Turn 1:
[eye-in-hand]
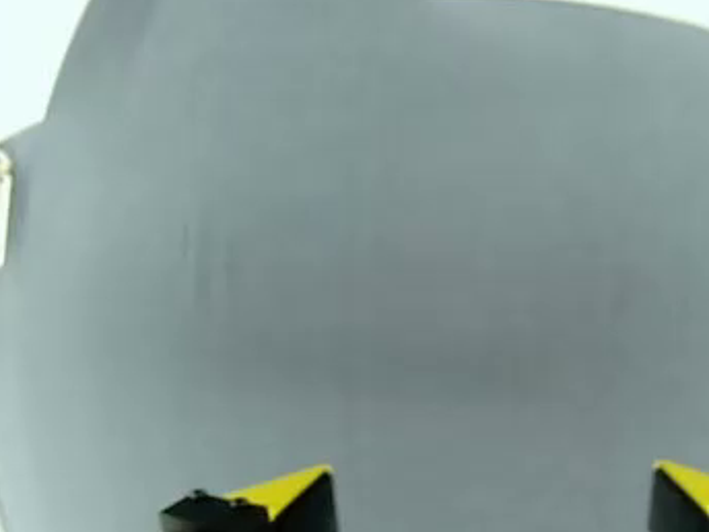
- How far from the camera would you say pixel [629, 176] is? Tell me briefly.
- Looks like 28.4 centimeters.
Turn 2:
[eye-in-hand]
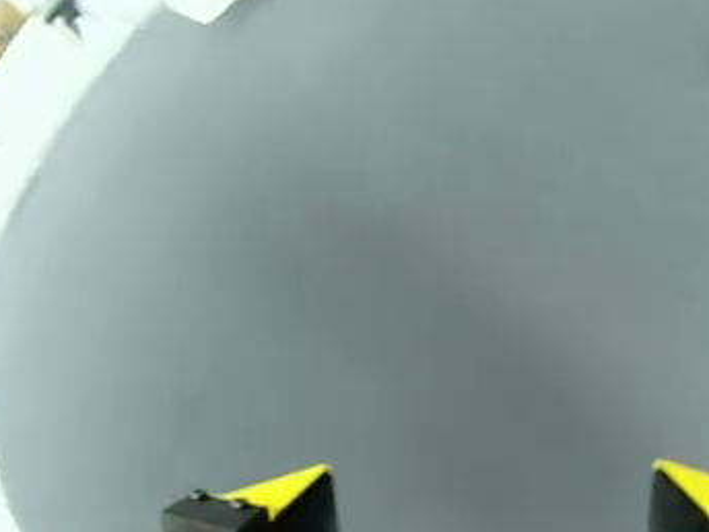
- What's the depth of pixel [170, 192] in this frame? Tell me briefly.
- Pixel [170, 192] sits about 44.6 centimeters away.
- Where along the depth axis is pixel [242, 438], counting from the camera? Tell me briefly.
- That's 33.1 centimeters.
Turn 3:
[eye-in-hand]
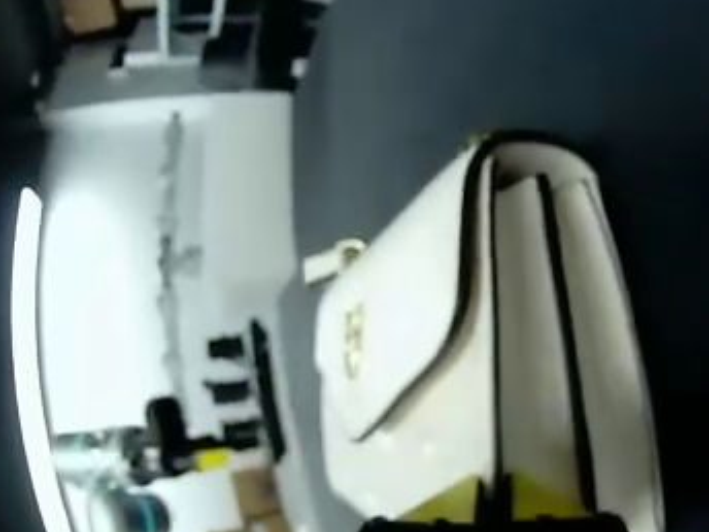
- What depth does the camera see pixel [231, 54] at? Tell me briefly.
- The depth is 288.3 centimeters.
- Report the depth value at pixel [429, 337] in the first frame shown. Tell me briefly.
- Depth: 31.9 centimeters.
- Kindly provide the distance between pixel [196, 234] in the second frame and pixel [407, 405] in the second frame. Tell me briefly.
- Somewhere around 25.9 centimeters.
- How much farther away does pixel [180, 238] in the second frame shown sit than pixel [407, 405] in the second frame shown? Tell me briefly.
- It's 12.9 centimeters deeper.
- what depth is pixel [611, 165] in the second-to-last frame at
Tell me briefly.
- Looks like 28.6 centimeters.
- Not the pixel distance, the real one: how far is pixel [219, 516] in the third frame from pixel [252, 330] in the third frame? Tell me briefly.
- roughly 146.3 centimeters
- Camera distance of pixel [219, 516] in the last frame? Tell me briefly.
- That's 253.0 centimeters.
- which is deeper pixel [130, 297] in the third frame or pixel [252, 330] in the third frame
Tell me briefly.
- Pixel [130, 297] in the third frame sits farther back.
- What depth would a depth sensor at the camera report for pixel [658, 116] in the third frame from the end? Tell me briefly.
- Around 28.1 centimeters.
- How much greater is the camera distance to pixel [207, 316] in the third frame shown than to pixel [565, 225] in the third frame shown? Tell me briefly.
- Roughly 229.6 centimeters.
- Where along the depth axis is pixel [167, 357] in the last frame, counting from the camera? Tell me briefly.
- Approximately 213.1 centimeters.
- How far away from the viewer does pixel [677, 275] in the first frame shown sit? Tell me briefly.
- Maybe 26.5 centimeters.
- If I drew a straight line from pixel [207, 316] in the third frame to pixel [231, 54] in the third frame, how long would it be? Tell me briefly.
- Roughly 184.1 centimeters in a straight line.
